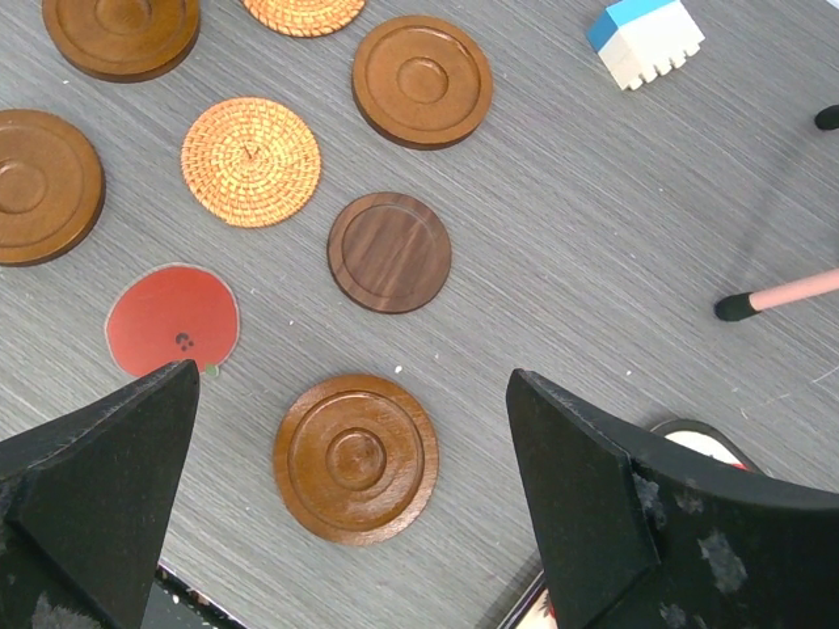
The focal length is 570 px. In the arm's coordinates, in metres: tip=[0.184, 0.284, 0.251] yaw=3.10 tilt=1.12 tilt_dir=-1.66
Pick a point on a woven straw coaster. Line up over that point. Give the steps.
Woven straw coaster: pixel (249, 150)
Spot straight below the gripper: (317, 423)
Offset right in the picture ~ -0.053 m
Offset up in the picture ~ 0.191 m
Picture right, in the arm's axes = (cos(yaw), sin(yaw)) = (cos(3.10), sin(3.10)) = (-0.999, 0.042)
Picture up, in the arm's axes = (-sin(yaw), cos(yaw)) = (-0.042, -0.999)
Move = offset right * picture right + offset up * picture up = -0.053 * (-0.999, 0.042) + 0.191 * (-0.042, -0.999) = (0.045, -0.193) m
Goal = tip + move = (0.184, 0.284) + (0.045, -0.193) = (0.229, 0.091) m
Length of the move = sqrt(0.045**2 + (-0.193)**2) = 0.198 m
Lined up before the move (within 0.02 m)? 0.198 >= 0.02, so no
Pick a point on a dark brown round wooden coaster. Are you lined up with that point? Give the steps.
Dark brown round wooden coaster: pixel (388, 239)
Spot straight below the gripper: (317, 423)
Offset right in the picture ~ 0.048 m
Offset up in the picture ~ 0.130 m
Picture right, in the arm's axes = (cos(yaw), sin(yaw)) = (cos(3.10), sin(3.10)) = (-0.999, 0.042)
Picture up, in the arm's axes = (-sin(yaw), cos(yaw)) = (-0.042, -0.999)
Move = offset right * picture right + offset up * picture up = 0.048 * (-0.999, 0.042) + 0.130 * (-0.042, -0.999) = (-0.053, -0.128) m
Goal = tip + move = (0.184, 0.284) + (-0.053, -0.128) = (0.131, 0.156) m
Length of the move = sqrt((-0.053)**2 + (-0.128)**2) = 0.139 m
Lined up (within 0.02 m)? 0.139 >= 0.02, so no
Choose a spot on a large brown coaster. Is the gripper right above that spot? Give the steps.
Large brown coaster: pixel (357, 455)
Spot straight below the gripper: (317, 423)
Offset right in the picture ~ 0.027 m
Offset up in the picture ~ -0.020 m
Picture right, in the arm's axes = (cos(yaw), sin(yaw)) = (cos(3.10), sin(3.10)) = (-0.999, 0.042)
Picture up, in the arm's axes = (-sin(yaw), cos(yaw)) = (-0.042, -0.999)
Move = offset right * picture right + offset up * picture up = 0.027 * (-0.999, 0.042) + (-0.020) * (-0.042, -0.999) = (-0.026, 0.021) m
Goal = tip + move = (0.184, 0.284) + (-0.026, 0.021) = (0.158, 0.305) m
Length of the move = sqrt((-0.026)**2 + 0.021**2) = 0.033 m
Lined up (within 0.02 m)? 0.033 >= 0.02, so no
